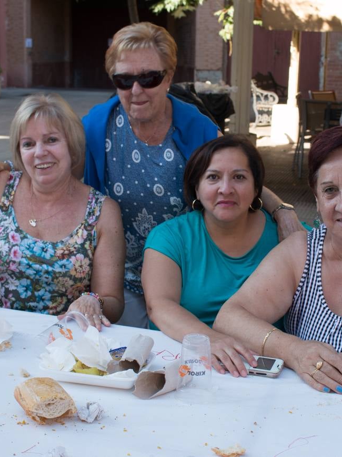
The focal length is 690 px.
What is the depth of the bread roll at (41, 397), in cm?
191.3
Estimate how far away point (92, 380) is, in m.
2.14
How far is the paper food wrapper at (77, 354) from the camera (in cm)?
222.9
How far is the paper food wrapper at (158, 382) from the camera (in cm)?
211.1
